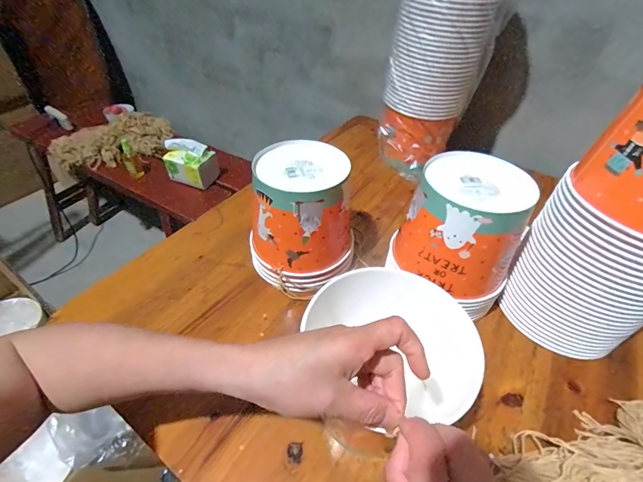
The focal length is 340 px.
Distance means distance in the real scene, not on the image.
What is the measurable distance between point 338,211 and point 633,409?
16.07 inches

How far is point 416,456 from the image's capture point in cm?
20.3

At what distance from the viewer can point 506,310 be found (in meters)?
0.490

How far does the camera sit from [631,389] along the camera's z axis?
1.365ft

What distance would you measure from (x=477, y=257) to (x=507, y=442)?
0.205 meters

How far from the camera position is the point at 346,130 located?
896 mm

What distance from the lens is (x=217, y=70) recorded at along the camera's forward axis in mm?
1097

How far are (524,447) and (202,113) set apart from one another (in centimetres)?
135.8

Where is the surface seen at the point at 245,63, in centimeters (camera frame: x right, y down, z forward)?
(-24.1, -56.6, 108.1)

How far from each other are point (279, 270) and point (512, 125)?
26.53 inches

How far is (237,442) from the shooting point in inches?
14.40

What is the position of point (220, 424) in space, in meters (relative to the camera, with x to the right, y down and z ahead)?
(-0.113, 0.206, 0.381)

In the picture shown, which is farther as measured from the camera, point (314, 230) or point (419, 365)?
point (314, 230)

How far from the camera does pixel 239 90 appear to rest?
1175mm

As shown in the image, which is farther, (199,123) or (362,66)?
(199,123)

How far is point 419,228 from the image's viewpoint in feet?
1.373

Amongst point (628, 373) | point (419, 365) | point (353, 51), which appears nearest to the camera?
point (419, 365)

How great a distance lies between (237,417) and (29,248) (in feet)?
6.020

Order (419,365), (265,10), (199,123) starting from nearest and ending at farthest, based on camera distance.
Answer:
1. (419,365)
2. (265,10)
3. (199,123)

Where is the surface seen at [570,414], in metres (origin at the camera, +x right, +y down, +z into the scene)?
(0.289, 0.202, 0.393)

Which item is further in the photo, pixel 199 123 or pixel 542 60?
pixel 199 123

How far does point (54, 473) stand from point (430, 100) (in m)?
0.969

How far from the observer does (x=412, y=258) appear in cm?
44.3
